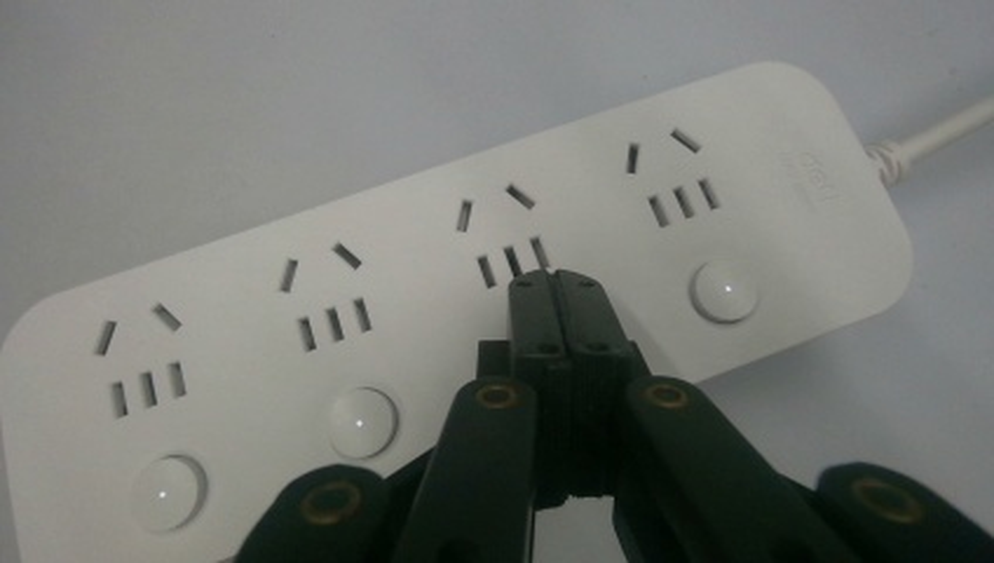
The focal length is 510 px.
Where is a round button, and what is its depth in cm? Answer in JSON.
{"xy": [364, 411], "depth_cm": 10.8}
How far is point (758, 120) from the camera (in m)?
0.123
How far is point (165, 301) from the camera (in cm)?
11.5
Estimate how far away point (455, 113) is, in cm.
16.0
